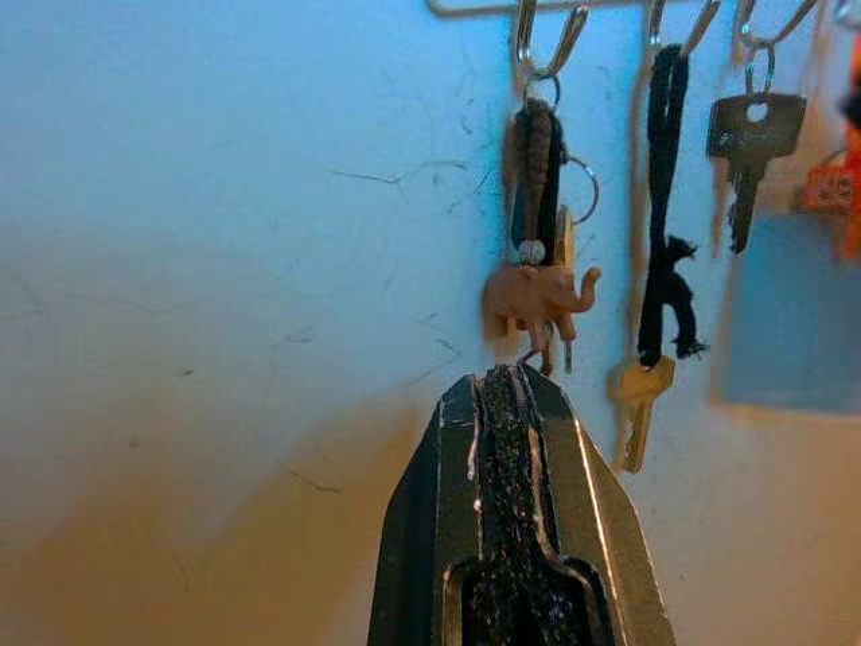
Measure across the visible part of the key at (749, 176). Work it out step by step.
Actual size ≈ 5.1 cm
Edges: (739, 252), (760, 94)
Apparent size = sqrt((760 - 739)^2 + (252 - 94)^2) = 159 px
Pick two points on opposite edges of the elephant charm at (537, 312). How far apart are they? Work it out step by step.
Actual size ≈ 2.3 cm
Edges: (482, 300), (571, 321)
Apparent size = sqrt((571 - 482)^2 + (321 - 300)^2) = 91 px
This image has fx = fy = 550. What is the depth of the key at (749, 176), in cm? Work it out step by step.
Distance = focal length * actual size / apparent size = 550 * 5.1 / 159 = 17.6 cm
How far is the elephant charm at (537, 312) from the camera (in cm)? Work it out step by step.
Distance = focal length * actual size / apparent size = 550 * 2.3 / 91 = 13.9 cm
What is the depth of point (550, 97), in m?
0.134
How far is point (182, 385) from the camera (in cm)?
10.7
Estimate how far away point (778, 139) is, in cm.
17.0
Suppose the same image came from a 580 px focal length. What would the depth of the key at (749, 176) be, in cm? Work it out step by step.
Distance = focal length * actual size / apparent size = 580 * 5.1 / 159 = 18.6 cm
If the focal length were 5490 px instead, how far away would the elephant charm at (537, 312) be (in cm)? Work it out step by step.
Distance = focal length * actual size / apparent size = 5490 * 2.3 / 91 = 138.8 cm
